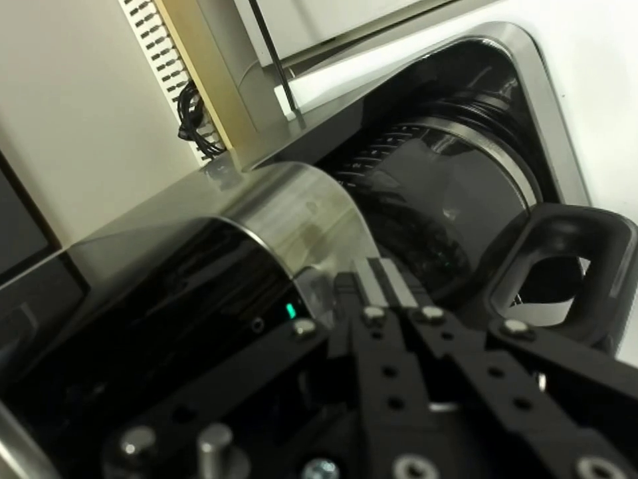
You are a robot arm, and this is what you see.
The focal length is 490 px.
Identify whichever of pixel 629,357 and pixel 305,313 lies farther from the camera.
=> Of pixel 629,357 and pixel 305,313, the more distant from the viewpoint is pixel 629,357.
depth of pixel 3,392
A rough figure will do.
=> The depth at pixel 3,392 is 11cm.
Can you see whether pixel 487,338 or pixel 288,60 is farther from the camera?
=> Of pixel 487,338 and pixel 288,60, the one farther from the camera is pixel 288,60.
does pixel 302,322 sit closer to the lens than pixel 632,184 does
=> Yes.
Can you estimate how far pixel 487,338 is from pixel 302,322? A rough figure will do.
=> The direct distance between pixel 302,322 and pixel 487,338 works out to 5cm.
